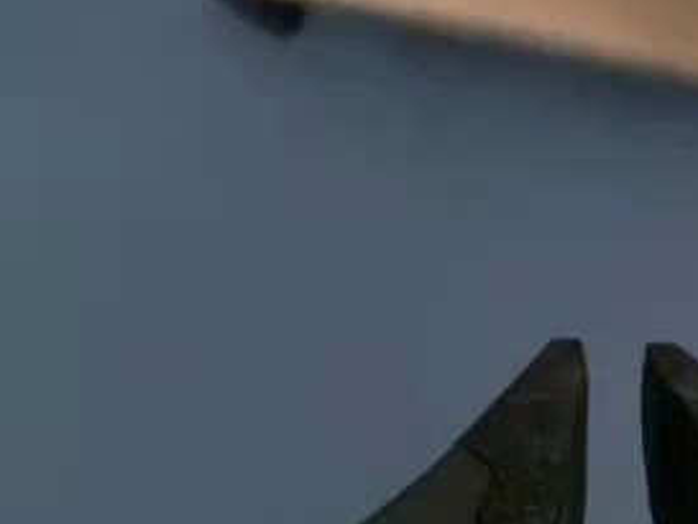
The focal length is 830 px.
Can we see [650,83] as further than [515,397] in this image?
Yes

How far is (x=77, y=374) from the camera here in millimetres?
249

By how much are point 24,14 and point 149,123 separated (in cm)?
4.8

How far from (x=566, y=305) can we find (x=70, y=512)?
14.9 cm

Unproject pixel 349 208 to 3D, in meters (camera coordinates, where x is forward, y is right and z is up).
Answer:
(0.237, 0.001, 0.015)

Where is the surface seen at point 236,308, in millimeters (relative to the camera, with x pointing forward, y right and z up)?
(242, -29, -13)

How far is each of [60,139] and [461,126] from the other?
113mm

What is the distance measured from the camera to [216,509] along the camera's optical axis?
0.24 meters

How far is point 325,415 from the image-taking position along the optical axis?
23.6 centimetres

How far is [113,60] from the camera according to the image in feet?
0.82

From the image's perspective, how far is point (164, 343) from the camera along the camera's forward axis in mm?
245

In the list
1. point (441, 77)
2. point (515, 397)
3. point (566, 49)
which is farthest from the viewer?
point (441, 77)

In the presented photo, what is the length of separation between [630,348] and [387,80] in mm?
102

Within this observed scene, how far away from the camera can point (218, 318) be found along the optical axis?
0.24 m

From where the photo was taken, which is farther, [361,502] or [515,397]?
[361,502]

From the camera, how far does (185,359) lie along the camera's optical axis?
0.800 feet

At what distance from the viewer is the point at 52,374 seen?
0.25 metres

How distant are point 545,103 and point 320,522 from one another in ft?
0.43

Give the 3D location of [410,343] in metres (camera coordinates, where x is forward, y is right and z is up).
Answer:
(0.232, 0.018, -0.023)

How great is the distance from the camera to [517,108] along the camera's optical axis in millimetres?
227

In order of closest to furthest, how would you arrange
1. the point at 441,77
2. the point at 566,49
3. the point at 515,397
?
the point at 515,397
the point at 566,49
the point at 441,77

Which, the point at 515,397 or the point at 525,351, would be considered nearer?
the point at 515,397

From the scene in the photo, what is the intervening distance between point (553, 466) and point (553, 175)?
16.7cm
